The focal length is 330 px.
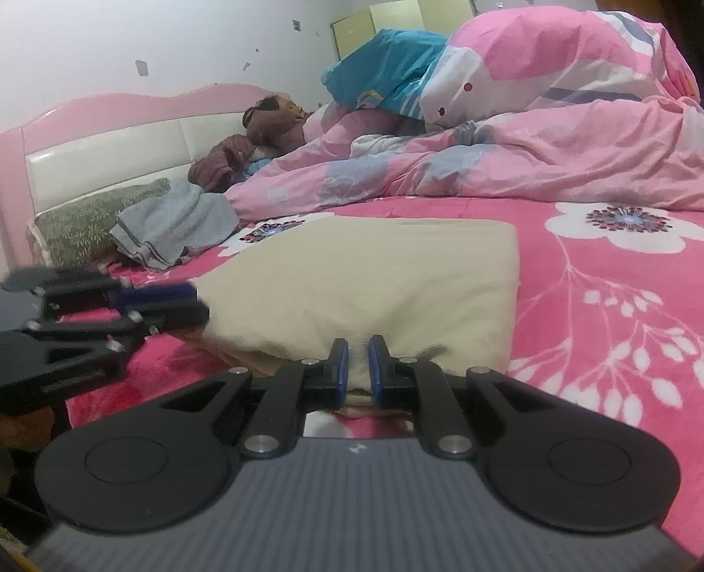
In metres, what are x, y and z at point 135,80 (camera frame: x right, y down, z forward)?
(-0.869, -0.746, 0.903)

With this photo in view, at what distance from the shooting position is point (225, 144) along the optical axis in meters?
1.03

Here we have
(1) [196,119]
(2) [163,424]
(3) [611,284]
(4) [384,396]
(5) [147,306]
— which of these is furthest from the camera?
(1) [196,119]

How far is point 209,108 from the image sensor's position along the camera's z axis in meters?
1.20

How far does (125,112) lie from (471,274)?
128.1 cm

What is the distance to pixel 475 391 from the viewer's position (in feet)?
0.26

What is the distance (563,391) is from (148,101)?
1.41 m

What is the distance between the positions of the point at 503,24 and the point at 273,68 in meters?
1.45

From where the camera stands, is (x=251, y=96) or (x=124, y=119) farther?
(x=251, y=96)

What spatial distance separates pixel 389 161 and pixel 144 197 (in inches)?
25.51

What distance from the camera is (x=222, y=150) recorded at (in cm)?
103.1

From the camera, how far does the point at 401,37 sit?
697 mm

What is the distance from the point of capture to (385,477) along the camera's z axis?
4.7 centimetres

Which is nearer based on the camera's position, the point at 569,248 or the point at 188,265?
the point at 569,248

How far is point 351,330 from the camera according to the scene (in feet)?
0.49

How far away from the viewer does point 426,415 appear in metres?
0.07

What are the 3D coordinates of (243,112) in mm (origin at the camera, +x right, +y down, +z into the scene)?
(-528, -738, 1336)

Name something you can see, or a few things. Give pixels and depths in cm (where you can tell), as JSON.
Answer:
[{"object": "pink bed", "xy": [616, 317], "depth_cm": 16.2}, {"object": "beige garment", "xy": [374, 273]}]
